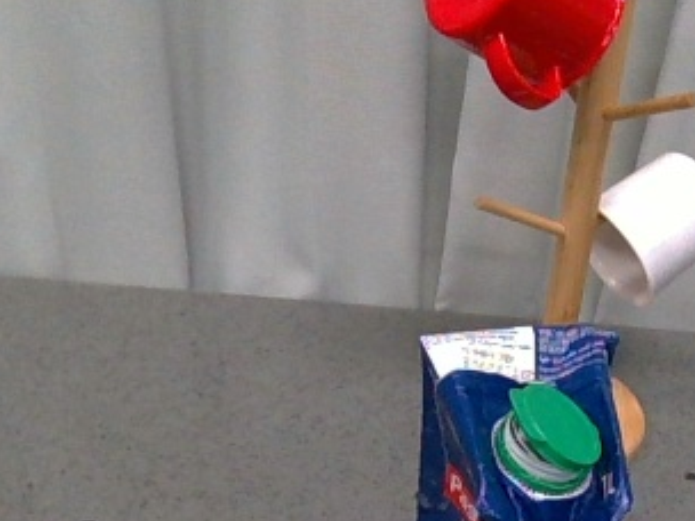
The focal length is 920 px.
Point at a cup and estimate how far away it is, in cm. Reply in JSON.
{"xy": [666, 215], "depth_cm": 51.8}
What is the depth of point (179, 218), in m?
0.707
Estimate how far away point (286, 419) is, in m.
0.597
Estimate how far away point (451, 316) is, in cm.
72.2
